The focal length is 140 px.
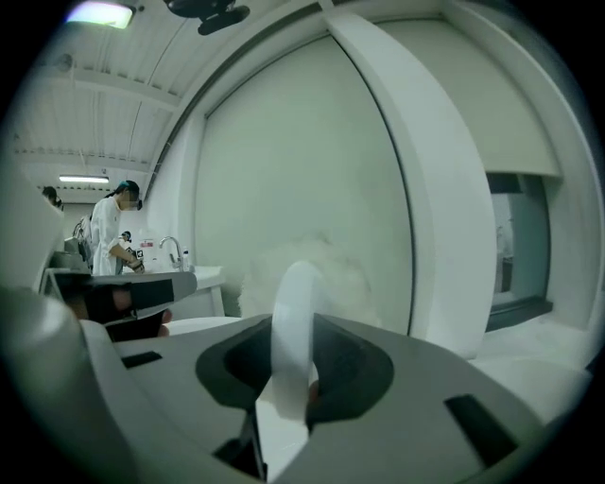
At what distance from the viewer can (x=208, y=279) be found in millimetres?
607

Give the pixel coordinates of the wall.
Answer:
(285,162)
